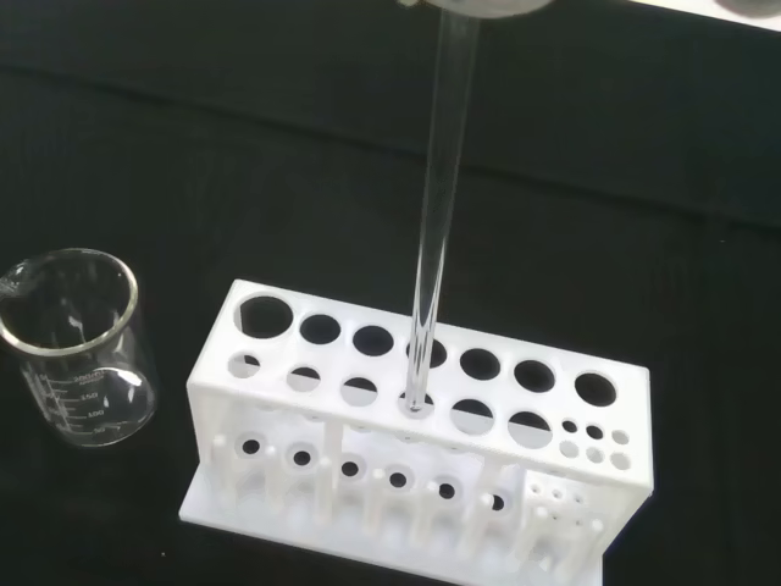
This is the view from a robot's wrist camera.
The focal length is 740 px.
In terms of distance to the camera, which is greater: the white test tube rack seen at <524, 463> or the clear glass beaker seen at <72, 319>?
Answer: The clear glass beaker
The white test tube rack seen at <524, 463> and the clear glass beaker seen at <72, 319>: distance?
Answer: 26.2 cm
